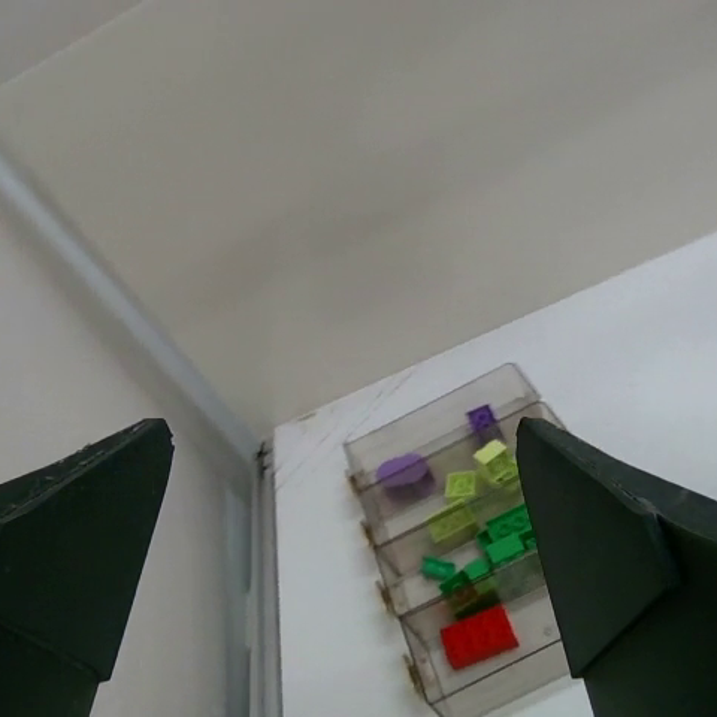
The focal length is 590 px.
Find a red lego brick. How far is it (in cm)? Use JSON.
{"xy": [478, 638], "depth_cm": 51.8}
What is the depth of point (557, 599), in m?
0.12
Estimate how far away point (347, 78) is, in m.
0.62
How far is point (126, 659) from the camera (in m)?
0.53
